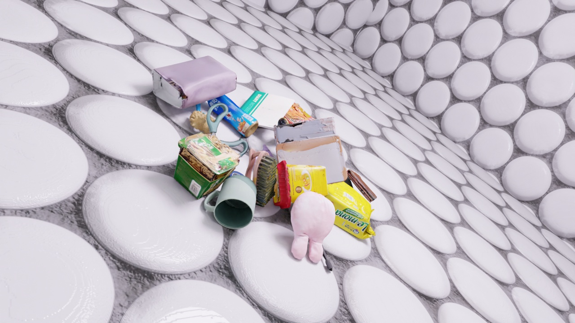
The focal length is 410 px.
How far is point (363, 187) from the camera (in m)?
1.287
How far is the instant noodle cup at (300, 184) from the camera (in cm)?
103.2
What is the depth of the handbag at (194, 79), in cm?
118.4
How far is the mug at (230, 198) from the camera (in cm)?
91.3
